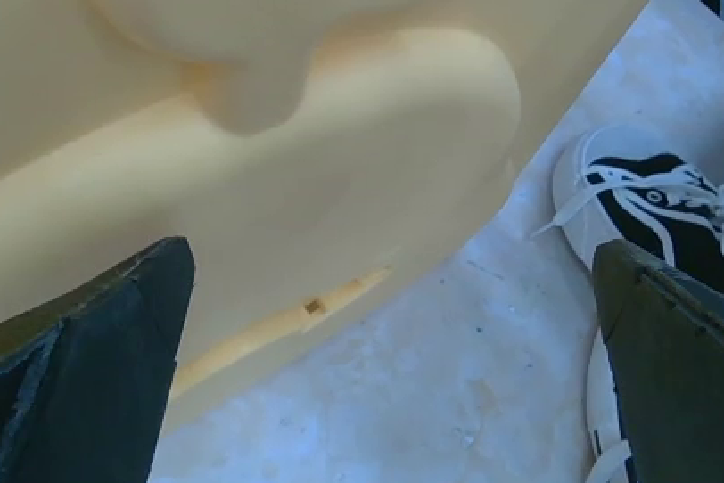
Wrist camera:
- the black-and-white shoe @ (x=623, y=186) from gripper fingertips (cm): 30
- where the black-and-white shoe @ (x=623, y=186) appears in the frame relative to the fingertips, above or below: above
